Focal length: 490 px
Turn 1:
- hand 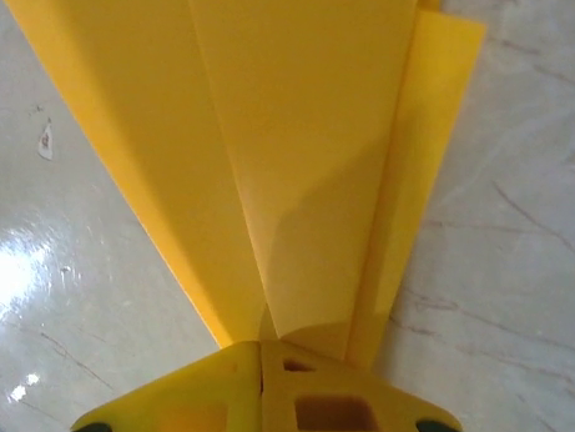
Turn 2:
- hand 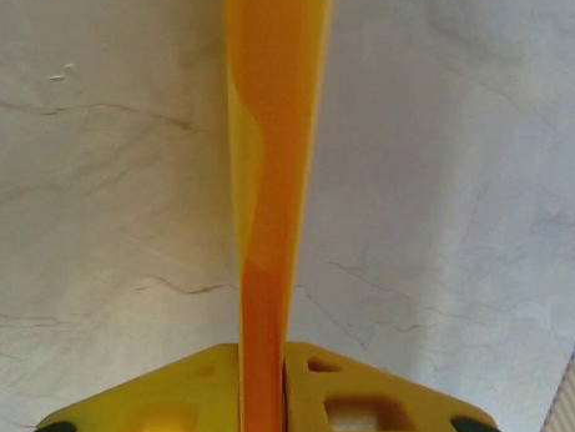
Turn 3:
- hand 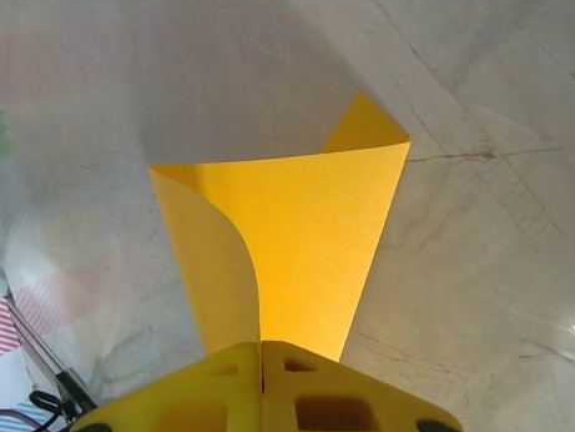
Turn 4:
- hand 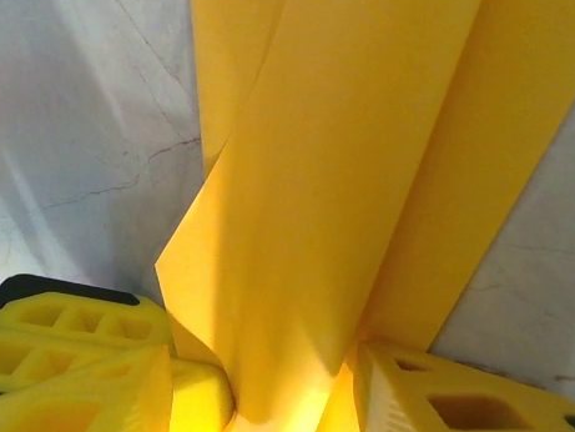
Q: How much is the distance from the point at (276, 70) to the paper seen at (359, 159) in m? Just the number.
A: 0.021
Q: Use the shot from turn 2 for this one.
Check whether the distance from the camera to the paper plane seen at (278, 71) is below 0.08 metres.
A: Nope.
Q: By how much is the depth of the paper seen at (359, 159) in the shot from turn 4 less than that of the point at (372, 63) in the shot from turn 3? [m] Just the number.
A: 0.046
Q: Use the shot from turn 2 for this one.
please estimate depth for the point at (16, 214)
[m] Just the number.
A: 0.111
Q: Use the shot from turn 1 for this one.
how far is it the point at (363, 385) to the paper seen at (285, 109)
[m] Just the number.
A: 0.042
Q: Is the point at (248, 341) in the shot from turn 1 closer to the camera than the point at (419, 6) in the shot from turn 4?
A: Nope.
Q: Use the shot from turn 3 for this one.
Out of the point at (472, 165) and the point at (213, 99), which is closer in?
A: point at (472, 165)
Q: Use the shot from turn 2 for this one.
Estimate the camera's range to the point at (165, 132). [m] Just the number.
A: 0.132
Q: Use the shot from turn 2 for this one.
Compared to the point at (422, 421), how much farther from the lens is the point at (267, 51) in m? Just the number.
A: 0.081
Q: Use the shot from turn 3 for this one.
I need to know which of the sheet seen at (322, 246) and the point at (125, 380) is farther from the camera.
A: point at (125, 380)
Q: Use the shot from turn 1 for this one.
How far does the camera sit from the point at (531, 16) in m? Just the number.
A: 0.051
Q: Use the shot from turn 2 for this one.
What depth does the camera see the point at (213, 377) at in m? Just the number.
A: 0.077
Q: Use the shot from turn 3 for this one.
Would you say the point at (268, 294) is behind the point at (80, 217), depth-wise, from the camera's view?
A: Nope.
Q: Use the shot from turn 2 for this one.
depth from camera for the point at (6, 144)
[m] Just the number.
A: 0.105
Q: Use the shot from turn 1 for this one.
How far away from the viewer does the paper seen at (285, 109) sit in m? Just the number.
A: 0.068
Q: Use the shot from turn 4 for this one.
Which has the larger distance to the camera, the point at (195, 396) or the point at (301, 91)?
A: point at (195, 396)
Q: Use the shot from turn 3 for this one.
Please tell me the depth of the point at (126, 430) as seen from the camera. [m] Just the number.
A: 0.063
